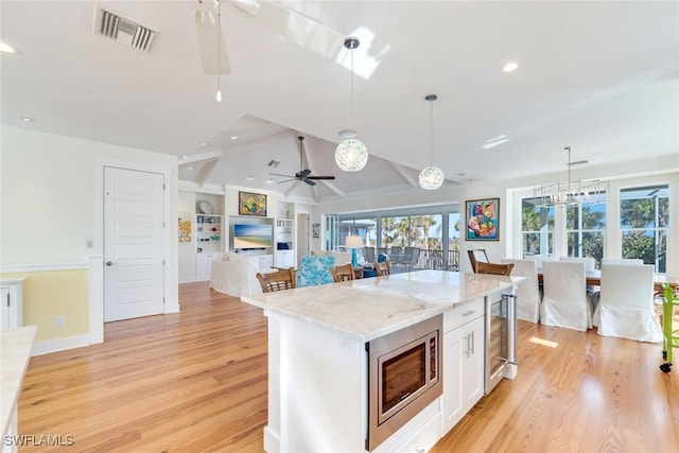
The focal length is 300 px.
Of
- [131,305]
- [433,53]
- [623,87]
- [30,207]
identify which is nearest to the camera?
[433,53]

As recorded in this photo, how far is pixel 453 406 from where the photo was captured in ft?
6.27

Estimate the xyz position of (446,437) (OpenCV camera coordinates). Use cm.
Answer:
(68, 135, 189)

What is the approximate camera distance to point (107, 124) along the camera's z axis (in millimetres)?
3398

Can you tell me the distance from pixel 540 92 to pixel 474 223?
4590mm

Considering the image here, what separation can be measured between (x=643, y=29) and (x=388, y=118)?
6.53 feet

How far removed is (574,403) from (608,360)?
1.25m

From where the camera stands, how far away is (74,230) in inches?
150

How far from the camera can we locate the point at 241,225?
349 inches

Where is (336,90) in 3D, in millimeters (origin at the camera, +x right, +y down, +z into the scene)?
(-24, -1212, 2637)

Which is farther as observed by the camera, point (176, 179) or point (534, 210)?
point (534, 210)

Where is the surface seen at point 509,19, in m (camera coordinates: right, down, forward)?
(1.04, -1.27, 1.81)

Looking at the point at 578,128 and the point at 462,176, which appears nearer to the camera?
the point at 578,128

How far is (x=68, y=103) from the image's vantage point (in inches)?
112

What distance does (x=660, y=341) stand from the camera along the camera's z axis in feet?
11.5

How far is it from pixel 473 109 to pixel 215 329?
4.13 metres

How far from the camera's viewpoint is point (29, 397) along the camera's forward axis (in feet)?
7.64

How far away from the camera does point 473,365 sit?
211 cm

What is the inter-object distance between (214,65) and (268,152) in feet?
19.9

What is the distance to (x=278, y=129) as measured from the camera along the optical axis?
20.5 feet

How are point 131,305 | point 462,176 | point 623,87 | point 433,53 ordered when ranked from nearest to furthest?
point 433,53 → point 623,87 → point 131,305 → point 462,176

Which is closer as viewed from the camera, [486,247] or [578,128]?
[578,128]

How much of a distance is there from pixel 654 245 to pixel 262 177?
338 inches
